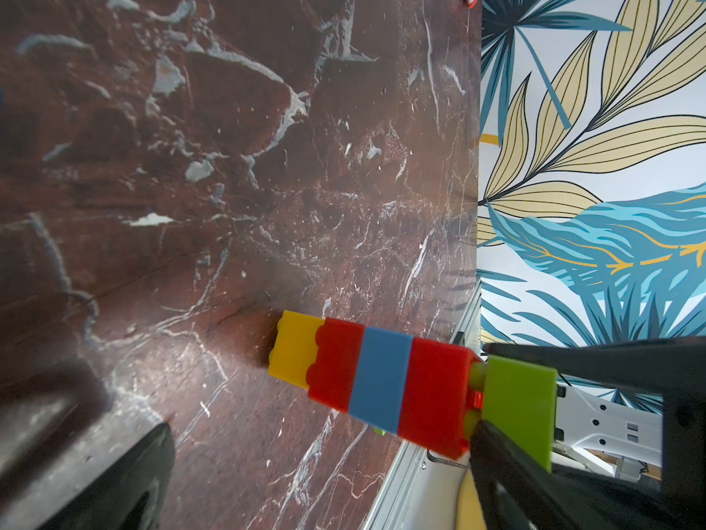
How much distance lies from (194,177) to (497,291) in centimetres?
75.2

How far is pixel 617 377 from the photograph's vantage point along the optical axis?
10.2cm

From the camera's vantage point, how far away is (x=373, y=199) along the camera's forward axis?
25.2cm

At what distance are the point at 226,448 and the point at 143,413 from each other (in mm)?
49

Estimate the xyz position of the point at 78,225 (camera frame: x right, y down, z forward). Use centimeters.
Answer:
(-8.5, -1.2, 8.5)

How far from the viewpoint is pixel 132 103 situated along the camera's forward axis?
0.095 metres

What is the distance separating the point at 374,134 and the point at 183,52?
160 mm

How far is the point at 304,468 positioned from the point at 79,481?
13.5 centimetres

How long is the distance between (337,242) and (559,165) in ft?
1.924

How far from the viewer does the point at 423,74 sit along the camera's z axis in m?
0.332

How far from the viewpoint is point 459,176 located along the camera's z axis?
0.501 metres

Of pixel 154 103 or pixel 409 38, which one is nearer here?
pixel 154 103

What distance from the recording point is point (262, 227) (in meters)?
0.150

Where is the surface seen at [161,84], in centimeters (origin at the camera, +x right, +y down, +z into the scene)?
(-7.0, -6.2, 10.3)

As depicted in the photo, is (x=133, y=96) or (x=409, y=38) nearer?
(x=133, y=96)

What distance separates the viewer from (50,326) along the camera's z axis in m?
0.081

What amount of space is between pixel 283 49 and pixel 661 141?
65.9cm

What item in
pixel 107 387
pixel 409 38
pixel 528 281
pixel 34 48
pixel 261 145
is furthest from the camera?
pixel 528 281

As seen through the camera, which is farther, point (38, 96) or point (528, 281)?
point (528, 281)

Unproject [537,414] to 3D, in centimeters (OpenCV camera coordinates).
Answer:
(5.6, 4.3, 9.9)

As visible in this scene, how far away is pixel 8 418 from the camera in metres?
0.074

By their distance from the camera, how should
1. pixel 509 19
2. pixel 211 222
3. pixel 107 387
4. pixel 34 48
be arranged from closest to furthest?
pixel 34 48, pixel 107 387, pixel 211 222, pixel 509 19

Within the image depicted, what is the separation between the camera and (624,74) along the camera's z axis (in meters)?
0.532
